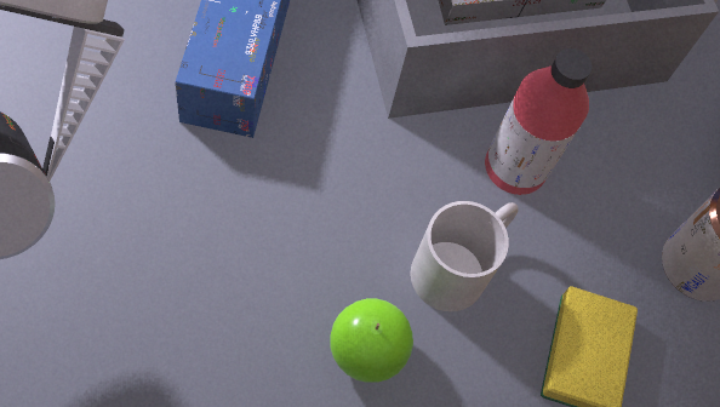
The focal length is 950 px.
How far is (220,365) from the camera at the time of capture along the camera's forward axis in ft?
2.626

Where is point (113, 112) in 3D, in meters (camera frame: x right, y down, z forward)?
(-0.229, -0.085, 0.891)

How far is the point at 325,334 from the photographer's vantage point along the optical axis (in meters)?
0.822

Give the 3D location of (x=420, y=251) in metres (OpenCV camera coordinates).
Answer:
(0.051, 0.041, 0.811)

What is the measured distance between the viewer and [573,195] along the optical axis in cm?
90.9

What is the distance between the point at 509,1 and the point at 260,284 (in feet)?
1.252

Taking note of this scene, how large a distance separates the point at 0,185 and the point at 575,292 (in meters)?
0.485

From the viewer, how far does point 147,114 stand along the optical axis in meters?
0.894

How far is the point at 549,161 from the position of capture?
2.776 feet

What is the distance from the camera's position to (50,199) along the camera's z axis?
627mm

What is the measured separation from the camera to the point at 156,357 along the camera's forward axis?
79.7cm

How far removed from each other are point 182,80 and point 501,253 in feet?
1.026

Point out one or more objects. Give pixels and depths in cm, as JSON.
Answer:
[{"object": "mug", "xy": [463, 250], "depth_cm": 86.7}, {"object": "sponge", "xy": [589, 353], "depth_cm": 81.5}]

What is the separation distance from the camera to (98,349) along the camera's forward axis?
795 millimetres
